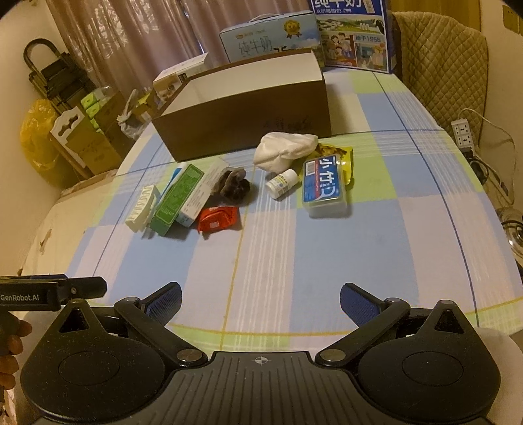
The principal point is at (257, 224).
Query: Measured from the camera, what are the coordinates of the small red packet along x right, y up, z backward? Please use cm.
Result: -7.0, 1.0, -34.9
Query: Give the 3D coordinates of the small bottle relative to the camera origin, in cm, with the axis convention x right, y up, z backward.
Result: 2.8, 6.0, -35.3
